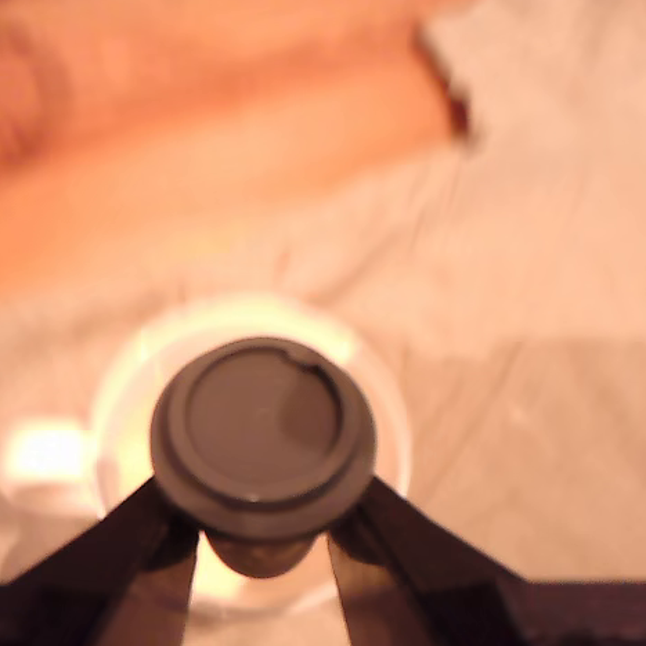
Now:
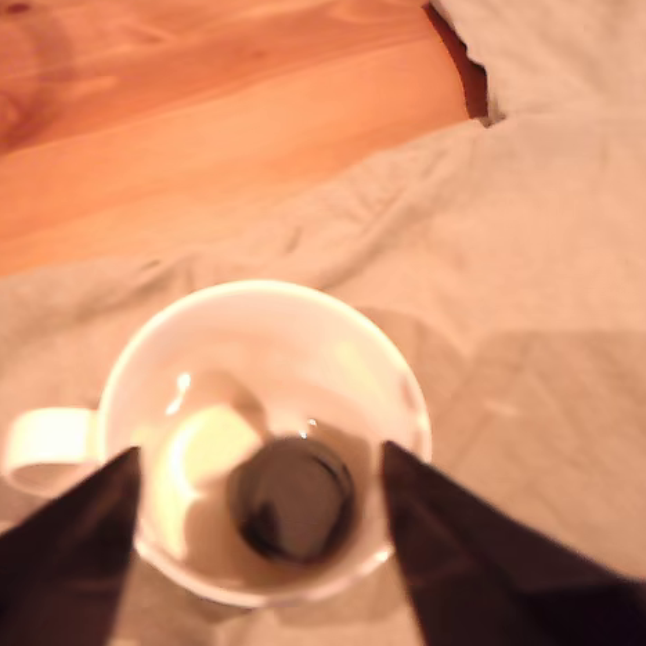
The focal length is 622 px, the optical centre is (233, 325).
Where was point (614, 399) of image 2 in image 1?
[595, 411]
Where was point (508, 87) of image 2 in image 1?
[488, 114]
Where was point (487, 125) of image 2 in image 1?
[468, 150]
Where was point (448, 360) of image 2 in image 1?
[434, 374]
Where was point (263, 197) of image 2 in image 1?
[254, 219]
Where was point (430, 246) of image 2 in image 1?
[415, 265]
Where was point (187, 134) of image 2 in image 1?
[180, 160]
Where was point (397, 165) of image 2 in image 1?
[382, 188]
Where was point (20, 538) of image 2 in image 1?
on the gripper
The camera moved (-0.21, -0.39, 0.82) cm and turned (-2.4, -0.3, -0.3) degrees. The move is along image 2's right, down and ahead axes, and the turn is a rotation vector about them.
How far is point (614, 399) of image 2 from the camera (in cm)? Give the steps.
In image 1: (595, 411)
Lens distortion: small
Without the rotation = (595, 411) rotated by (2.4, 0.3, 0.3) degrees = (597, 387)
Shift in x = 597 − 614 = -17 px
Pixels from centre = 597 − 233 = 364 px
Depth = (focal length × move right − pixels from centre × move ahead) / shift = (622 × (-0.21) − 364 × 0.82) / (-17) = (-130.62 − 298.48) / (-17) = -429.1 / (-17) = 25.2 cm
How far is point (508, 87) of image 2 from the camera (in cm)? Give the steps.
In image 1: (488, 114)
Lens distortion: small
Without the rotation = (488, 114) rotated by (2.4, 0.3, 0.3) degrees = (497, 85)
Shift in x = 497 − 508 = -11 px
Pixels from centre = 497 − 233 = 264 px
Depth = (focal length × move right − pixels from centre × move ahead) / shift = (622 × (-0.21) − 264 × 0.82) / (-11) = (-130.62 − 216.48) / (-11) = -347.1 / (-11) = 31.6 cm
